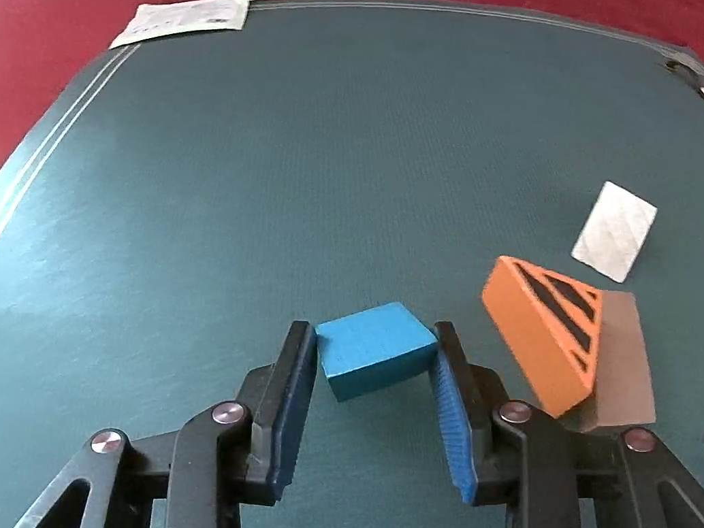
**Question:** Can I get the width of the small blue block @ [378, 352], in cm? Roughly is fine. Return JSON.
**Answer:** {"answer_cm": 3}

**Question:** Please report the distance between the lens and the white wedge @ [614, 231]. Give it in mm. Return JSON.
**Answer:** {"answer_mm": 174}

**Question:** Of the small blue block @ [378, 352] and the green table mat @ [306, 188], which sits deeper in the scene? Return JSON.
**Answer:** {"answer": "green table mat"}

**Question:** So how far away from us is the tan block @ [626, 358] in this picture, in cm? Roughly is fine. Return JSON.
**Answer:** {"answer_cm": 13}

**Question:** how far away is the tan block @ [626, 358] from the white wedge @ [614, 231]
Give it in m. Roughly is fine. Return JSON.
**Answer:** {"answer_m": 0.07}

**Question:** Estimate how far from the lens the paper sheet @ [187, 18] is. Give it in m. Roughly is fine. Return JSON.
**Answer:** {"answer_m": 0.36}

